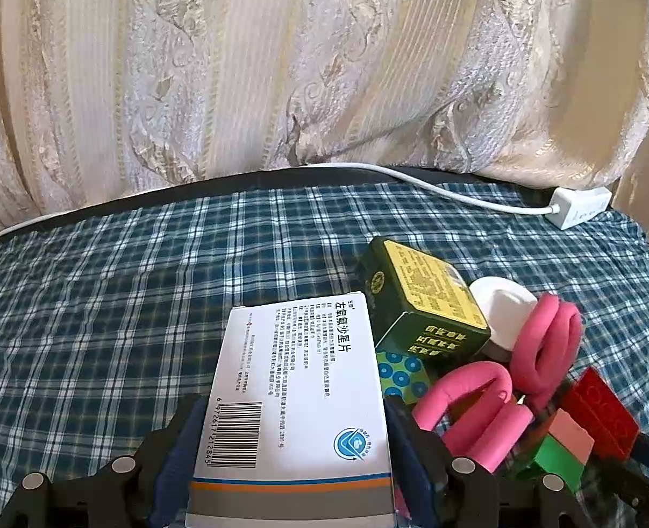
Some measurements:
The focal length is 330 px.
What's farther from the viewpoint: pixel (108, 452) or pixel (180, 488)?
pixel (108, 452)
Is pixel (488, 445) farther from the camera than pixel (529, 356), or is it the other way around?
pixel (529, 356)
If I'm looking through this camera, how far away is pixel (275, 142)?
roughly 34.0 centimeters
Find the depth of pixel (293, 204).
roughly 32.0 centimeters
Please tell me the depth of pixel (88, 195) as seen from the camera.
roughly 32.6 centimeters
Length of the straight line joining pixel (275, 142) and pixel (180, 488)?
roughly 33.3 centimeters
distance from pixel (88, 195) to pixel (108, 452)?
roughly 32.2 centimeters
